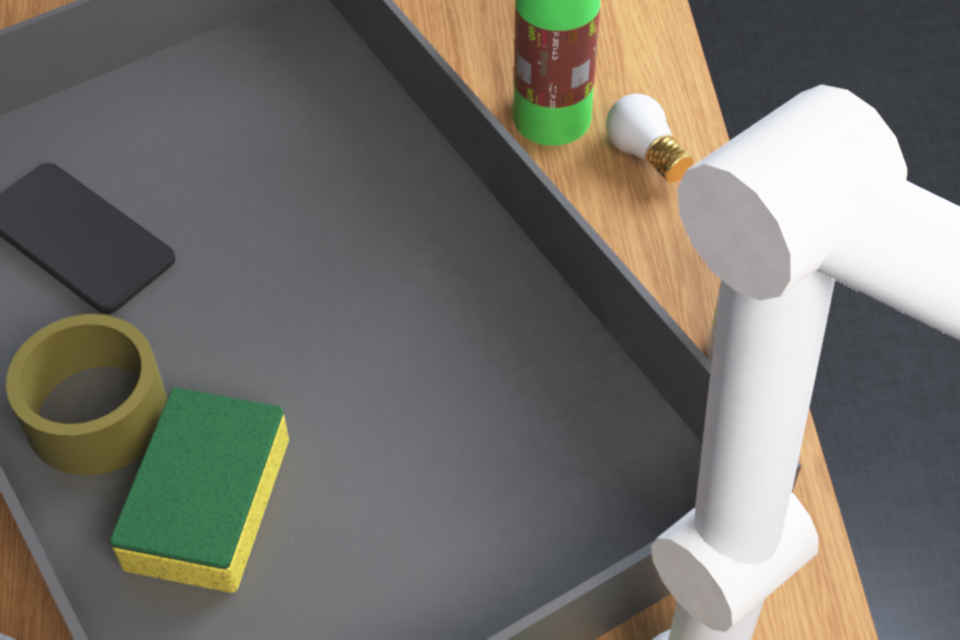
The photo places the bulb located at (647, 136) at a depth of 41.8 in.
The photo places the phone located at (81, 238) at a depth of 40.8 in.
The photo places the sponge located at (201, 490) at a depth of 34.7 in.
